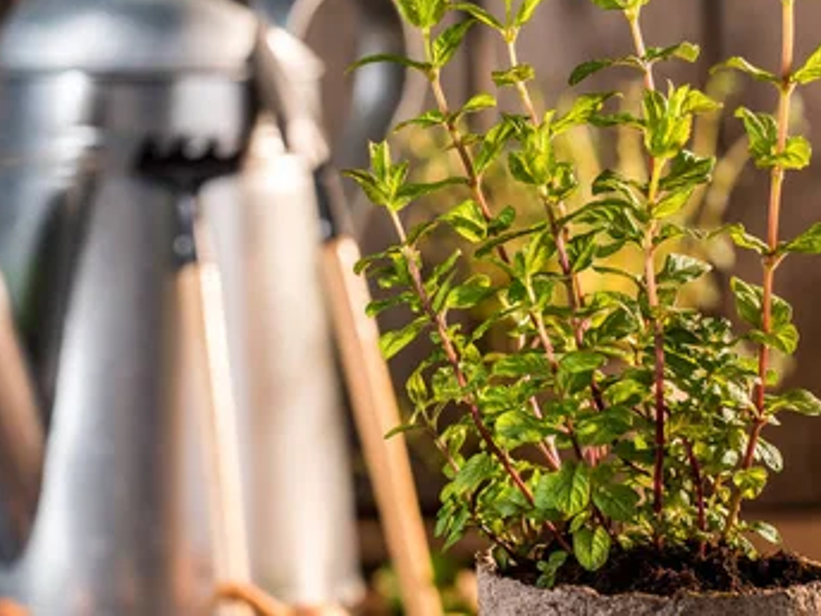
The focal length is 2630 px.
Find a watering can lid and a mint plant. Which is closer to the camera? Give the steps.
Watering can lid: pixel (134, 29), depth ~ 115.8 cm
Mint plant: pixel (605, 247), depth ~ 70.0 cm
Compare the depths: 70.0 < 115.8
Closer to the camera: mint plant
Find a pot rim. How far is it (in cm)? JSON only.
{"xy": [581, 590], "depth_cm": 66.9}
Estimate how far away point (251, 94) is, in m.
1.175
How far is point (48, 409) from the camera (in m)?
1.156
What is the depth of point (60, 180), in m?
1.168
